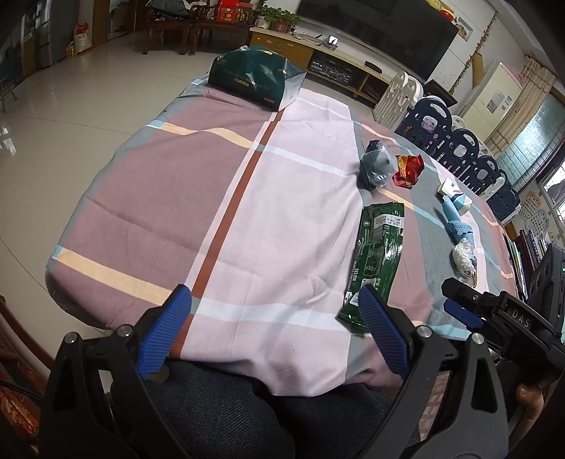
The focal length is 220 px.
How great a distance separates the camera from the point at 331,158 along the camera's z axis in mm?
299

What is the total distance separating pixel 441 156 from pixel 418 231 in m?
1.572

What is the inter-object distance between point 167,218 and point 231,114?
0.661 ft

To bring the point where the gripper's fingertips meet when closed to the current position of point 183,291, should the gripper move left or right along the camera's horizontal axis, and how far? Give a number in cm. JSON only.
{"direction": "left", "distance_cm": 4.6}

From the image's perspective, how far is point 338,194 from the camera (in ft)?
0.858

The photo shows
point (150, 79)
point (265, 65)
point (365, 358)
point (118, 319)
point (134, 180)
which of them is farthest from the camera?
point (150, 79)

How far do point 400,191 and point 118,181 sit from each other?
0.404m

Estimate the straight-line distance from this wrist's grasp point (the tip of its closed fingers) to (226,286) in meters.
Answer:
0.055

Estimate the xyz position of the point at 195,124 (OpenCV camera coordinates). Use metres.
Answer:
(-0.108, -0.142, 0.261)

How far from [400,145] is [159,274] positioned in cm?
53.2

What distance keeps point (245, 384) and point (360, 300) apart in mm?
104

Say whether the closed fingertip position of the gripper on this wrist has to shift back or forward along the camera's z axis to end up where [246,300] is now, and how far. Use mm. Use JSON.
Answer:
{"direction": "forward", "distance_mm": 36}

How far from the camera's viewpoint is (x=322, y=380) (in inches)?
5.73

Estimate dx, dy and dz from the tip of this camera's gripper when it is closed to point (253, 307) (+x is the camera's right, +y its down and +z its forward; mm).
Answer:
(-15, 27, 28)

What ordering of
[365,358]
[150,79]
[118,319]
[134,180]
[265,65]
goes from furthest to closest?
[150,79] → [265,65] → [134,180] → [365,358] → [118,319]

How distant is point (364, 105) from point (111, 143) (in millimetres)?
2260

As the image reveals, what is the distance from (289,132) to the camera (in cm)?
30.5

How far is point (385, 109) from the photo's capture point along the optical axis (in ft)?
5.051

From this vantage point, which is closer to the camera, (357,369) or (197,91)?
(357,369)

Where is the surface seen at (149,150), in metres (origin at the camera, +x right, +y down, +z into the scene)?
(-0.147, -0.090, 0.216)

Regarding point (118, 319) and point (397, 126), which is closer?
point (118, 319)

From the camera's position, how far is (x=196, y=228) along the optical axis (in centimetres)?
18.7

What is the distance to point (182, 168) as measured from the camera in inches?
8.51

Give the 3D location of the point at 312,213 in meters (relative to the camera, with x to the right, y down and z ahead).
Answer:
(0.043, -0.015, 0.234)

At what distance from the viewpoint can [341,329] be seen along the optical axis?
0.569 ft

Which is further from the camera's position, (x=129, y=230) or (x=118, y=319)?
(x=129, y=230)

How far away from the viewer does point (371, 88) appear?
5.737 feet
